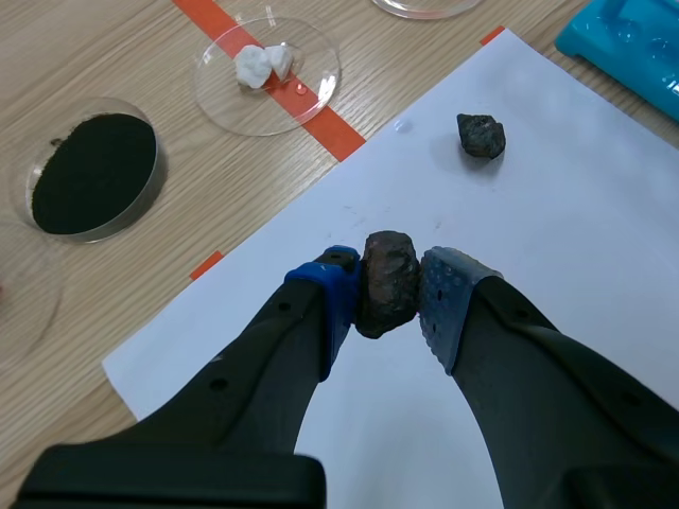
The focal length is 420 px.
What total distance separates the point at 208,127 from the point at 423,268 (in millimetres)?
181

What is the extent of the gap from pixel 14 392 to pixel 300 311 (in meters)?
0.201

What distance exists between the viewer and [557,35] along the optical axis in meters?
0.249

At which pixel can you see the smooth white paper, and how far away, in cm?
(562, 255), 20.7 cm

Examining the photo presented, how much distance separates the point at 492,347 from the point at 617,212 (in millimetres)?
163

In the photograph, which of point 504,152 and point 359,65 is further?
point 359,65

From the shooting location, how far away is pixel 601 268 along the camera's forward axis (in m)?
0.204

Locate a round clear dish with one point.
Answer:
[229,100]

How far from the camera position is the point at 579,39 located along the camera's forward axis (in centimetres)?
23.1

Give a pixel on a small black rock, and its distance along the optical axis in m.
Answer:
(481, 137), 0.212 m

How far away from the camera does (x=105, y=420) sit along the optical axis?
0.655ft

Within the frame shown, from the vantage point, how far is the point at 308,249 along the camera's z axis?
0.717ft

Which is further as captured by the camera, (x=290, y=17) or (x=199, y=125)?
(x=290, y=17)

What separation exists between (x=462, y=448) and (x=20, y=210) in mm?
271

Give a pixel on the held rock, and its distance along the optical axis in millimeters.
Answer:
(383, 279), 117 millimeters

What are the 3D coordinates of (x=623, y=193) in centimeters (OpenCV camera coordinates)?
(14.5, -3.6, 21.5)

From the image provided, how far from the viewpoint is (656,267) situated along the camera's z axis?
20.2 centimetres

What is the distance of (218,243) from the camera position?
0.734 ft

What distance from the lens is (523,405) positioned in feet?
0.290

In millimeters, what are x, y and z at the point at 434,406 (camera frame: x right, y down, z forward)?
(42, 66, 191)
